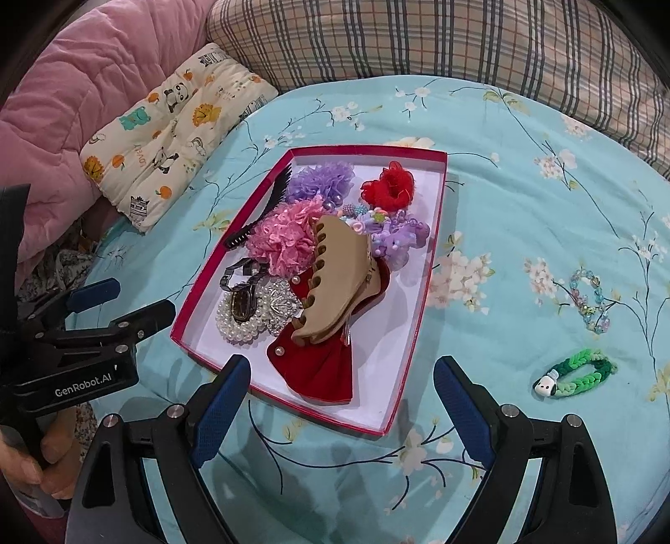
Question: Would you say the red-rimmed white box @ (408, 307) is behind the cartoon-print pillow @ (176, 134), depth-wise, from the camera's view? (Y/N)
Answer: N

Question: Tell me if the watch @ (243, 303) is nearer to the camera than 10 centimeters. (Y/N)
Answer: N

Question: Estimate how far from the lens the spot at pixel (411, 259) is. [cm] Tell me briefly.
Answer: The camera is separated from the spot at pixel (411, 259) by 22.1 centimeters.

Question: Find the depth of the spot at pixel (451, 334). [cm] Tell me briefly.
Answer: The estimated depth of the spot at pixel (451, 334) from the camera is 18.3 centimeters.

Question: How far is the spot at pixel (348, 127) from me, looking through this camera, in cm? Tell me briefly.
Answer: In this image, the depth of the spot at pixel (348, 127) is roughly 33.3 centimeters.

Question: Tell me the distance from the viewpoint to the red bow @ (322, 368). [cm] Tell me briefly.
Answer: The red bow @ (322, 368) appears at a camera distance of 17.5 centimeters.

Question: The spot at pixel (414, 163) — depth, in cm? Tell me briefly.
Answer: The spot at pixel (414, 163) sits 27.2 centimeters from the camera.

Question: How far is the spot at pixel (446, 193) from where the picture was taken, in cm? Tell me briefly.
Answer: The spot at pixel (446, 193) is at a depth of 25.0 centimeters.

